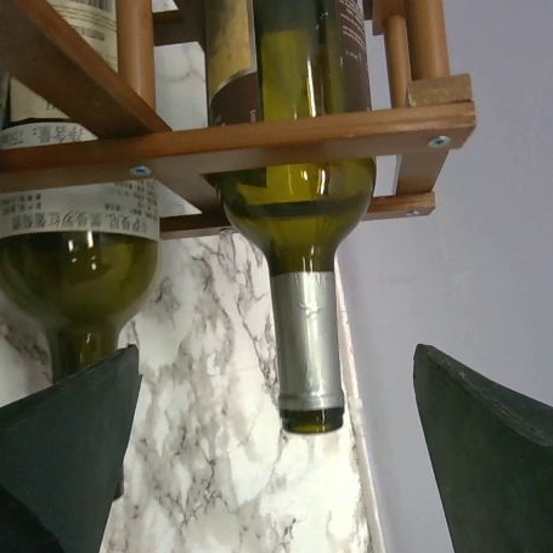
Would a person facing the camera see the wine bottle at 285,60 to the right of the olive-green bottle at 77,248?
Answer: no
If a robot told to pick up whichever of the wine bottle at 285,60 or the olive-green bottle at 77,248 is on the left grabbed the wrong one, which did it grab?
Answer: the wine bottle
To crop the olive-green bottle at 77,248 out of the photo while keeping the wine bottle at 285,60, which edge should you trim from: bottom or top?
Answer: bottom
